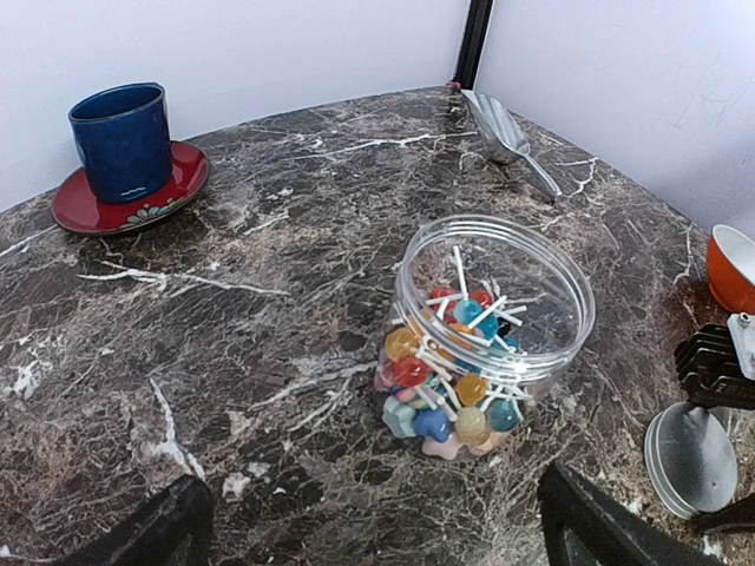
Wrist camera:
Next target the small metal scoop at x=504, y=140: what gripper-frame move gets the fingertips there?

right 14.8 cm, up 6.6 cm and forward 38.2 cm

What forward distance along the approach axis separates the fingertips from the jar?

about 11.9 cm

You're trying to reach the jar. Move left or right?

right

